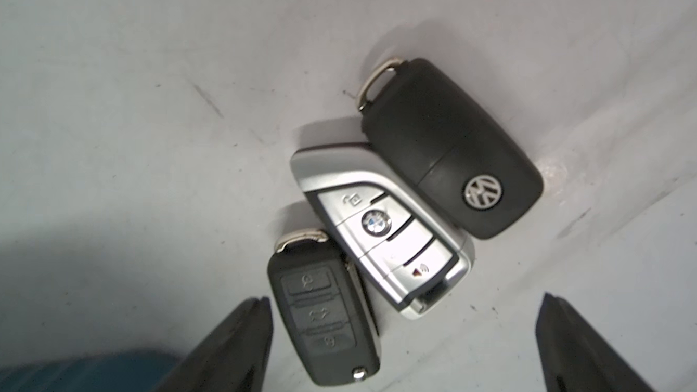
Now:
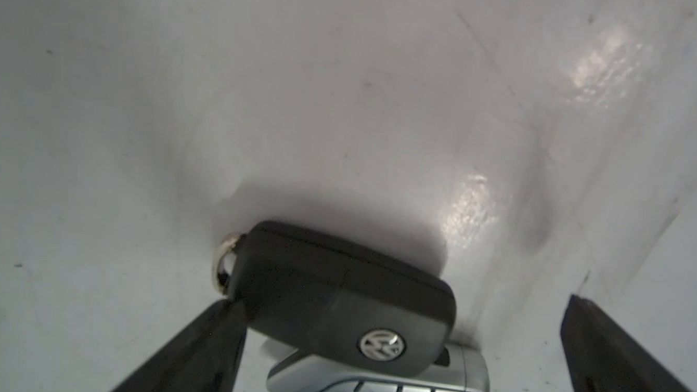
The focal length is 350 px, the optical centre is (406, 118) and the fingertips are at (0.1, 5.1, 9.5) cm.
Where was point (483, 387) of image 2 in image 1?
[469, 262]
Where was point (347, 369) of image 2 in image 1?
[388, 176]
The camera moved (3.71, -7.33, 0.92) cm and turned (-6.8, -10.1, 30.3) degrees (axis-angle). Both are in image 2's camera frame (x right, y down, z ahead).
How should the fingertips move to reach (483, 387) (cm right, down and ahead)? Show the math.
Match in image 1: (469, 262)
Lens distortion: small
Corrected for the turn = (469, 262) rotated by (6.8, 10.1, -30.3) degrees = (586, 156)
Disparity in y = 156 - 387 = -231 px
Pixels from centre = 156 - 118 = 38 px
Depth = (focal length * move down - pixels from centre * move ahead) / disparity = (350 * (-7.33) - 38 * 0.92) / (-231) = (-2565.5 - 34.96) / (-231) = -2600.46 / (-231) = 11.3 cm
Right of the camera: about 2.5 cm
Down from the camera: about 8.1 cm
From the fingertips = (right, down, depth) - fingertips = (2.5, 8.1, 11.3) - (0.1, 5.1, 9.5) = (2.4, 3.0, 1.8) cm
Between the fingers? no
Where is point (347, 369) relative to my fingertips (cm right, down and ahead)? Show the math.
Match in image 1: (388, 176)
Lens distortion: small
Corrected for the turn = (388, 176) rotated by (6.8, 10.1, -30.3) degrees = (468, 121)
Disparity in y = 121 - 369 = -248 px
Pixels from centre = 121 - 118 = 3 px
Depth = (focal length * move down - pixels from centre * move ahead) / disparity = (350 * (-7.33) - 3 * 0.92) / (-248) = (-2565.5 - 2.76) / (-248) = -2568.26 / (-248) = 10.4 cm
Right of the camera: about -1.8 cm
Down from the camera: about 7.0 cm
From the fingertips = (right, down, depth) - fingertips = (-1.8, 7.0, 10.4) - (0.1, 5.1, 9.5) = (-1.9, 1.9, 0.9) cm
Between the fingers? no
